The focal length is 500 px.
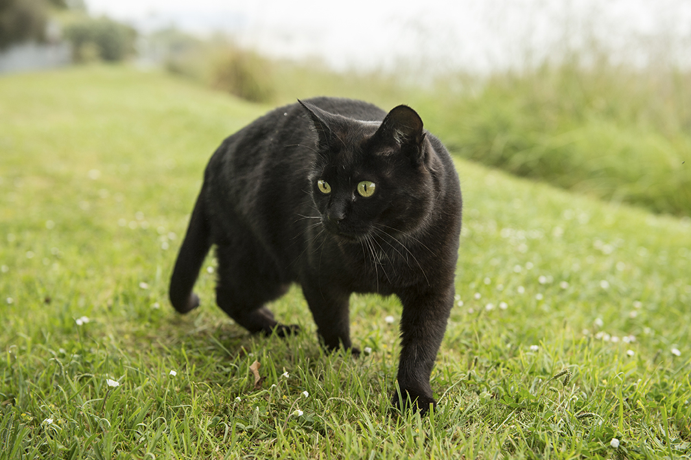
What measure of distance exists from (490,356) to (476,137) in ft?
17.8

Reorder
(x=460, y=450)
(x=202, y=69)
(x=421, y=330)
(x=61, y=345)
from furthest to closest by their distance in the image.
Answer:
(x=202, y=69) > (x=61, y=345) > (x=421, y=330) > (x=460, y=450)

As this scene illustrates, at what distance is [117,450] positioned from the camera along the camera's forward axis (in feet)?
5.22

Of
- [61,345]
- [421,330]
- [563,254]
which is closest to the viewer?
[421,330]

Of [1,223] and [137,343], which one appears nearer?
[137,343]

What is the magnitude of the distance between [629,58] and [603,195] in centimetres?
227

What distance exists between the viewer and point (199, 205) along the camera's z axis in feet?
7.88

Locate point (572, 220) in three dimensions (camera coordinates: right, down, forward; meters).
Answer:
(2.07, -0.09, 4.54)

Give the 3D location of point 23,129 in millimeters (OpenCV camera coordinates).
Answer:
(-4780, -1487, 7460)

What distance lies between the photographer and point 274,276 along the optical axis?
2.25 meters

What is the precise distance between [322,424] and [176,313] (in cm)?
124

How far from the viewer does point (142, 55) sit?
119 feet

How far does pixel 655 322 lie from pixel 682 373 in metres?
0.68

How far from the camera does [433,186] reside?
1.78 m

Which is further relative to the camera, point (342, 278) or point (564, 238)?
point (564, 238)

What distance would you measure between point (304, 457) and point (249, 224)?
3.30 feet

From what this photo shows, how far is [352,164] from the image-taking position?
1696 millimetres

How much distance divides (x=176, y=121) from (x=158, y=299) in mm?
5878

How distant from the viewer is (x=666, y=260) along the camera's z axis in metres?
3.78

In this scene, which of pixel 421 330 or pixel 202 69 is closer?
pixel 421 330

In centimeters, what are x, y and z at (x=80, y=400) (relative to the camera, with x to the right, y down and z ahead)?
(-94, 60, 179)

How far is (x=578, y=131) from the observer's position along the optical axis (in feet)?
21.2

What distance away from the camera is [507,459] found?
1.52 m
